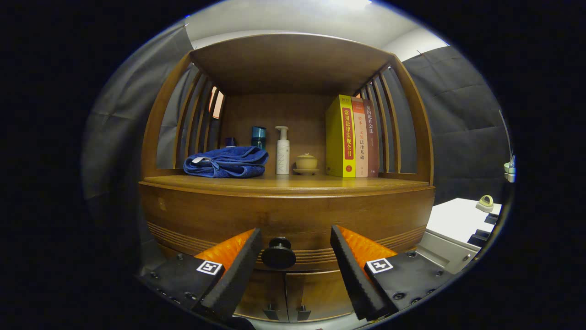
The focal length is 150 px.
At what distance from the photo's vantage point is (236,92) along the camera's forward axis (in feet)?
1.839

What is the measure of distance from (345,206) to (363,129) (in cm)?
34.8

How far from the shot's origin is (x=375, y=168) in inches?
16.70

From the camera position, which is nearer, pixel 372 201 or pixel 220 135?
pixel 372 201

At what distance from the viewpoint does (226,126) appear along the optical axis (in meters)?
0.569

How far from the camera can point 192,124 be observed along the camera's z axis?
0.370m

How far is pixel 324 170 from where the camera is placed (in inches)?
23.63

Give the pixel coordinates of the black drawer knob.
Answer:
[278,253]

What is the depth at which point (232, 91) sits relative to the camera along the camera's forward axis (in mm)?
558

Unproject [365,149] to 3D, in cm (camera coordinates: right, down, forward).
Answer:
(20.7, -7.5, 42.3)

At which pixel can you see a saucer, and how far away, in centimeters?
[306, 172], 51.8 centimeters

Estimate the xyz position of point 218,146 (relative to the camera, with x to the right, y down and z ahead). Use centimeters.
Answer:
(-32.5, -11.6, 55.1)

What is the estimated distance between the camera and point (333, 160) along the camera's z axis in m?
0.512

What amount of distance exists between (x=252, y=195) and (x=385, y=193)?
0.570 feet

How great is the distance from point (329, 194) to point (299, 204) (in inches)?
1.51

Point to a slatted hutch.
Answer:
(288, 64)

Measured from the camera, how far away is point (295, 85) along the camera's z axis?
53.6 cm

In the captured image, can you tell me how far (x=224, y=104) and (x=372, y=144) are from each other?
2.065 feet

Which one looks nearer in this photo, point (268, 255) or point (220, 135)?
point (268, 255)

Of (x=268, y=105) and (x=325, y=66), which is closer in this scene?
(x=325, y=66)
